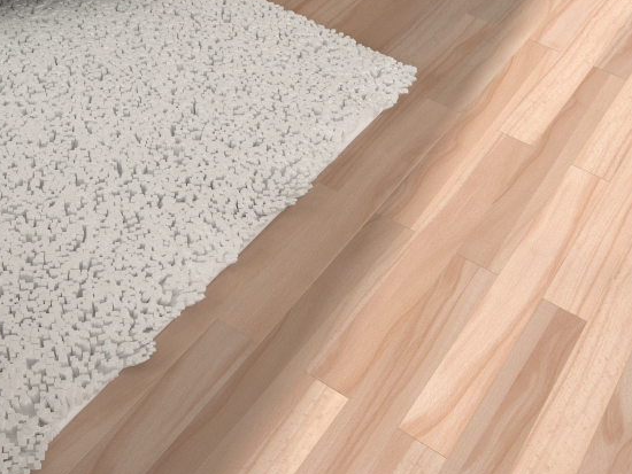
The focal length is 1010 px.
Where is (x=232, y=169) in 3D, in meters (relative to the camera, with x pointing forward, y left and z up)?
(1.95, 0.16, 0.13)

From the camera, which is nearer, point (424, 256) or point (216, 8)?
point (424, 256)

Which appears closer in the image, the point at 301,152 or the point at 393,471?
the point at 393,471

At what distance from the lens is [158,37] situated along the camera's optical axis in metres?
2.23

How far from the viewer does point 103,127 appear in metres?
1.97

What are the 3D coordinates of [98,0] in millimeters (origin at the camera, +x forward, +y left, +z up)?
(2295, 509, 550)

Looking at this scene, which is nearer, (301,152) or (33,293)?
(33,293)

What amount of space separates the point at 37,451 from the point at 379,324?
61 centimetres

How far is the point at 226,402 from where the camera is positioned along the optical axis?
1612mm

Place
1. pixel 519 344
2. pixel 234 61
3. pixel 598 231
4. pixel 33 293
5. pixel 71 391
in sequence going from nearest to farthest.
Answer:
1. pixel 71 391
2. pixel 33 293
3. pixel 519 344
4. pixel 598 231
5. pixel 234 61

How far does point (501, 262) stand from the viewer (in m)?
1.94

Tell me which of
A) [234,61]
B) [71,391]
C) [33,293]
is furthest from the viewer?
[234,61]

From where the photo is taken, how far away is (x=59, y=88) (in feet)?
6.69

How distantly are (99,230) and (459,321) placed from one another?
2.12 ft

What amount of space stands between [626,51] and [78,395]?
1697 mm

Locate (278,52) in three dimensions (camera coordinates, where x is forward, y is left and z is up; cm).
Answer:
(226, 8, 42)

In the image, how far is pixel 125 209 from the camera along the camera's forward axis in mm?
1826

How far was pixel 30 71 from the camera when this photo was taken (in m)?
2.06

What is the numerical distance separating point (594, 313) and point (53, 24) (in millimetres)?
1282

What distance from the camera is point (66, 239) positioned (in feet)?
5.73

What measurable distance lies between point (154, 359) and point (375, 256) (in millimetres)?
472

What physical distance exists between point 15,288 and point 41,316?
0.24ft

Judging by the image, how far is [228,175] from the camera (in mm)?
1934
